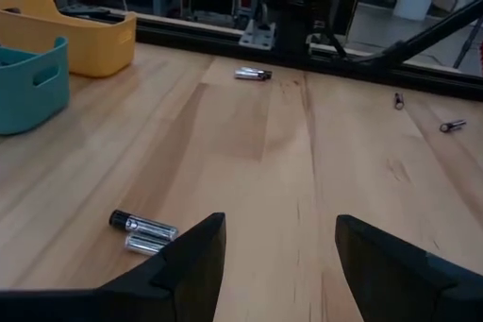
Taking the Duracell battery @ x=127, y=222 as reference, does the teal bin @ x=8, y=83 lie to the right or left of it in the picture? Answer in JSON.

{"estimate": "left"}

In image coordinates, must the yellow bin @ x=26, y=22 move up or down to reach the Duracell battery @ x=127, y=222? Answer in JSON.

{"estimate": "down"}

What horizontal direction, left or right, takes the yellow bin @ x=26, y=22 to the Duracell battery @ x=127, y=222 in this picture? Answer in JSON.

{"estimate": "right"}

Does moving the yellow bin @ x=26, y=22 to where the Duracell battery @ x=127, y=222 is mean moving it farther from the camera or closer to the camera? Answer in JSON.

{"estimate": "closer"}

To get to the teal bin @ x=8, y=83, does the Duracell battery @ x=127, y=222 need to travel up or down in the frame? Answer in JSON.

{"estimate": "up"}

